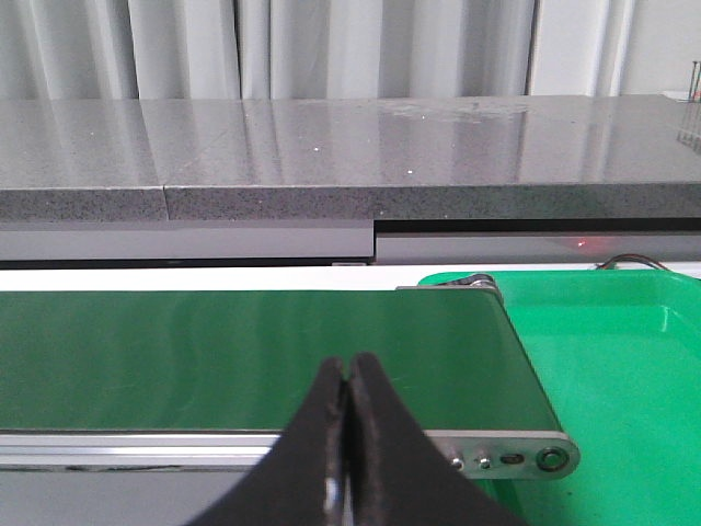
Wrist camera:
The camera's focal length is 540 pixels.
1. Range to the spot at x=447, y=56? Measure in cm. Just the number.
106.7
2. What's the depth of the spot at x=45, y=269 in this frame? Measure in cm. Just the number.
61.4
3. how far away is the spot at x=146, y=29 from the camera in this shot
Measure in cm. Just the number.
106.7
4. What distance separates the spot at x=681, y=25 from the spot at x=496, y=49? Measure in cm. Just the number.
35.7
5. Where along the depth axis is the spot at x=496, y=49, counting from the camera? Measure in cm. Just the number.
109.5
